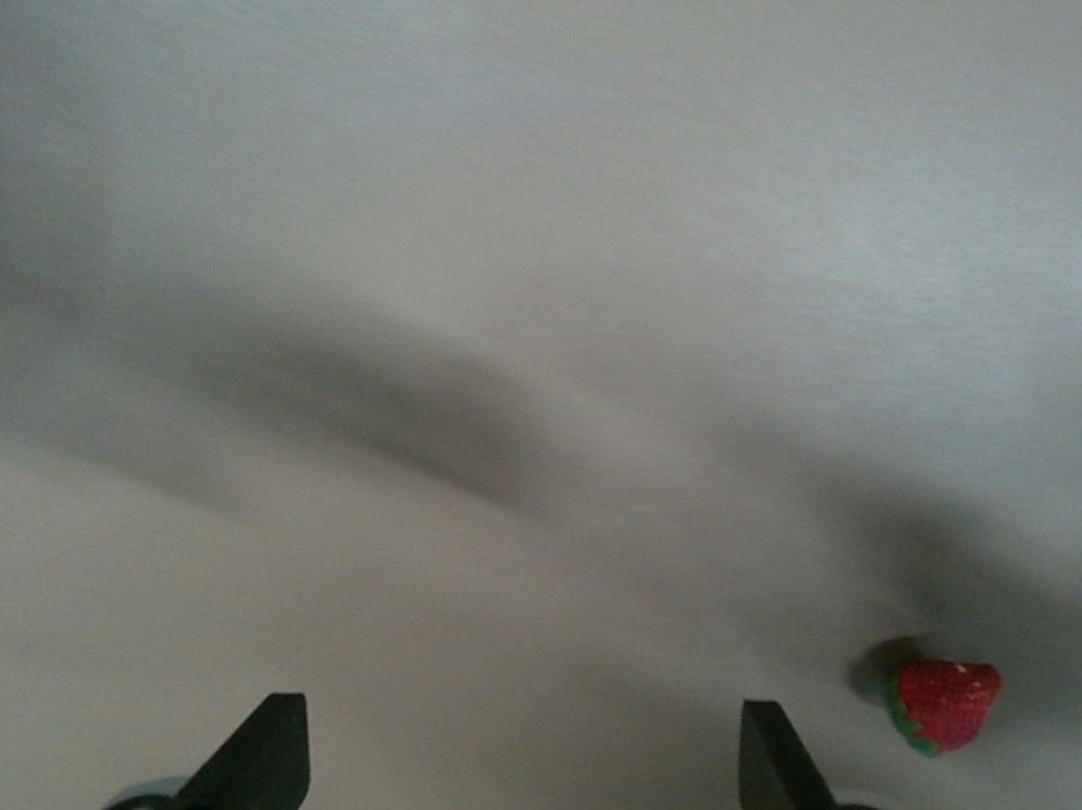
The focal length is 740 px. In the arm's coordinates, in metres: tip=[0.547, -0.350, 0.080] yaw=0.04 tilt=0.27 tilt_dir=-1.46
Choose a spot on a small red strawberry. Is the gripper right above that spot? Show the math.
Small red strawberry: at (942, 700)
Spot straight below the gripper: (533, 565)
Gap right in the picture ≈ 0.132 m
Gap up in the picture ≈ -0.044 m
Picture right, in the arm's axes = (cos(yaw), sin(yaw)) = (cos(0.04), sin(0.04)) = (0.999, 0.040)
Picture up, in the arm's axes = (-sin(yaw), cos(yaw)) = (-0.040, 0.999)
Move = gap right · picture right + gap up · picture up = 0.132 · (0.999, 0.040) + (-0.044) · (-0.040, 0.999) = (0.134, -0.039) m
Target = tip + move = (0.547, -0.350) + (0.134, -0.039) = (0.681, -0.389) m
Length of the move = √(0.134² + (-0.039)²) = 0.140 m
Lined up (within 0.02 m)? 0.140 ≥ 0.02, so no
